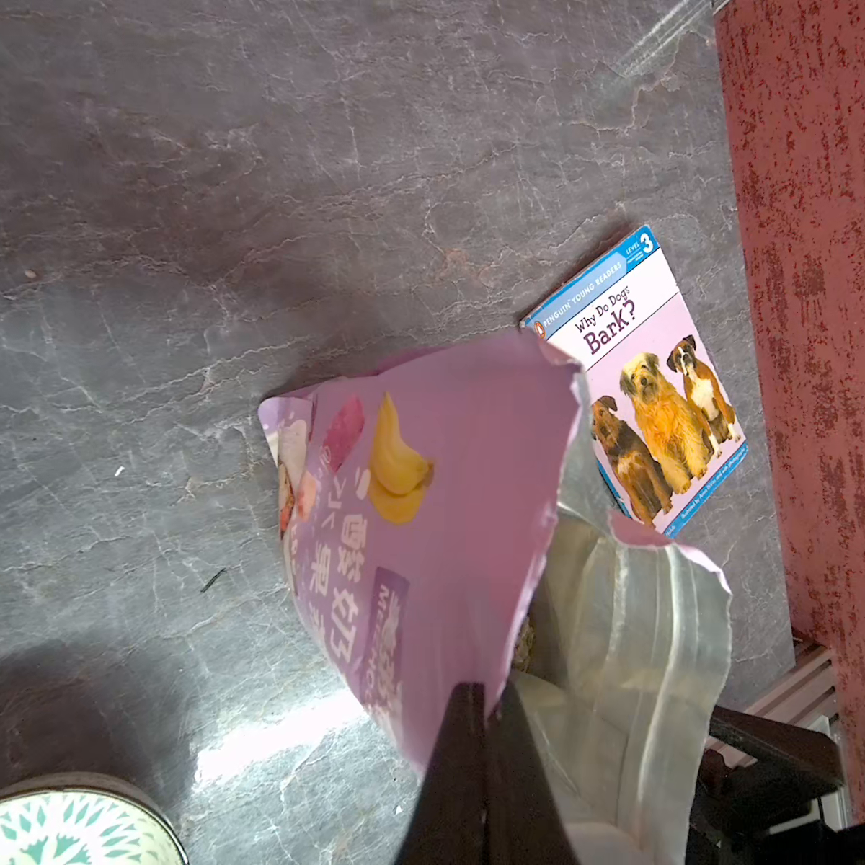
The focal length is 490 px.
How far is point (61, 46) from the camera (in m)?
0.24
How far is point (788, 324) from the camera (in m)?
0.55
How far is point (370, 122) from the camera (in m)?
0.32
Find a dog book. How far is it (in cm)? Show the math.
Position in the image: (664, 424)
Edges: (583, 270), (706, 500)
Apparent size = sqrt((706 - 583)^2 + (500 - 270)^2) = 261 px
Physical size: about 22.7 cm
Depth = focal length * physical size / apparent size = 490 * 22.7 / 261 = 42.6 cm
